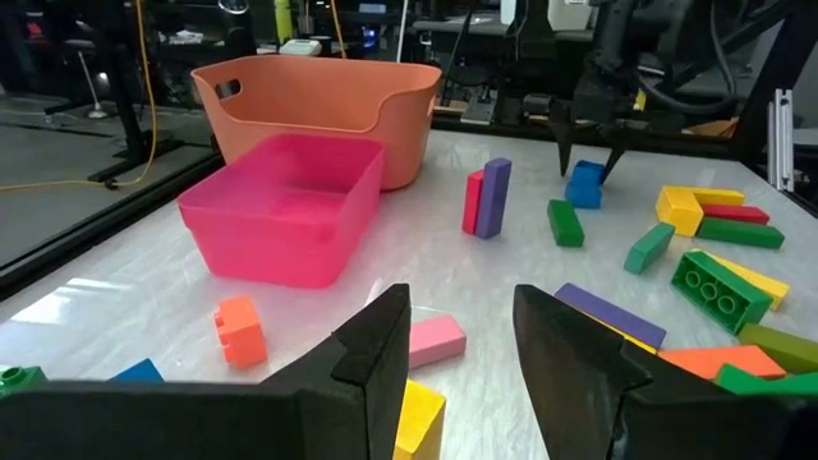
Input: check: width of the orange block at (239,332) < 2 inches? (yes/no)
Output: yes
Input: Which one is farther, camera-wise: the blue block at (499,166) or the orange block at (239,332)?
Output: the blue block
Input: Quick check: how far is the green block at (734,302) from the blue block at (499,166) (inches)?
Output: 8 inches
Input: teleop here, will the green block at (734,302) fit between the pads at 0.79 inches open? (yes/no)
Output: no
